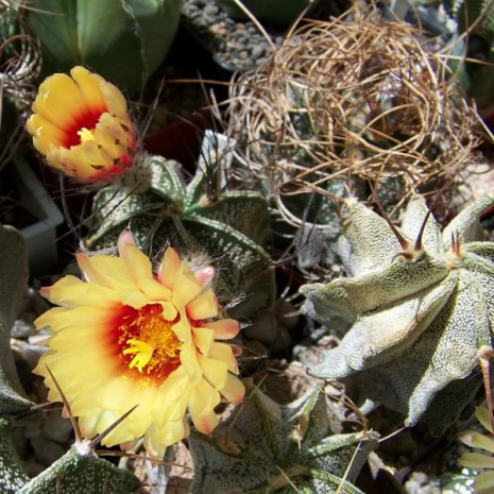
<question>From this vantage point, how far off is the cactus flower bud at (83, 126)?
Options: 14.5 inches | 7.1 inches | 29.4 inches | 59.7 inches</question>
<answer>14.5 inches</answer>
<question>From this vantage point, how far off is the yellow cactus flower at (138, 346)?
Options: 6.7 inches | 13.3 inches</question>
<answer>13.3 inches</answer>
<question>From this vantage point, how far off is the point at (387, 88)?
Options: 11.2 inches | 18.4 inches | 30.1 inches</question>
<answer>18.4 inches</answer>
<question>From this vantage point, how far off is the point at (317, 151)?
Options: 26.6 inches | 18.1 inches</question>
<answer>18.1 inches</answer>
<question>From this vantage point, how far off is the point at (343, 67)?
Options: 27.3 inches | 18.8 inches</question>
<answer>18.8 inches</answer>
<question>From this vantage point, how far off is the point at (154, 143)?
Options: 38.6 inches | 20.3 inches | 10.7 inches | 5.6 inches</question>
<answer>20.3 inches</answer>
